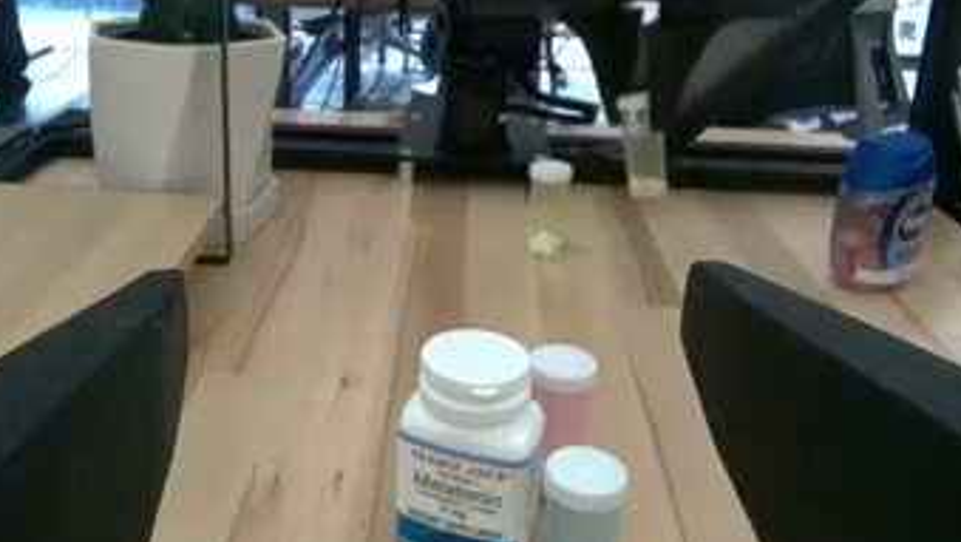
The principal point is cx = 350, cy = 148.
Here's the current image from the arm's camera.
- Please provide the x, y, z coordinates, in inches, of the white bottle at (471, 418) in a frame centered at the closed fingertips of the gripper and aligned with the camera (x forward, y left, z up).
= 8.0, -1.2, -2.9
